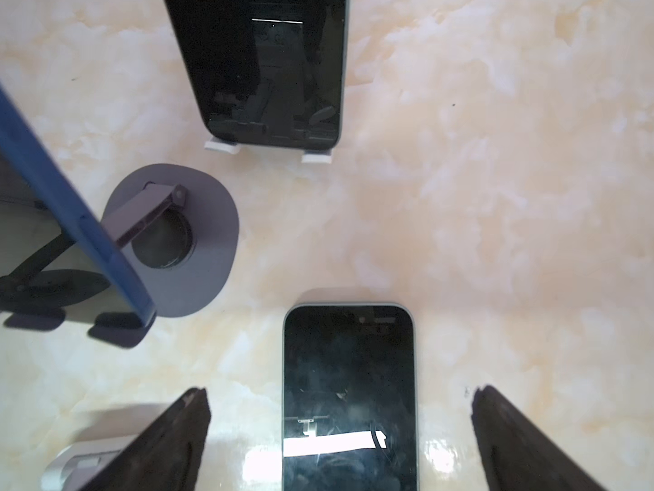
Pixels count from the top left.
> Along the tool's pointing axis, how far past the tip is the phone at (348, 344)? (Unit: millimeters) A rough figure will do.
58 mm.
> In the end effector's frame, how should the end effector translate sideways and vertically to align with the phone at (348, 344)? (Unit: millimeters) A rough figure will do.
7 mm right and 36 mm down.
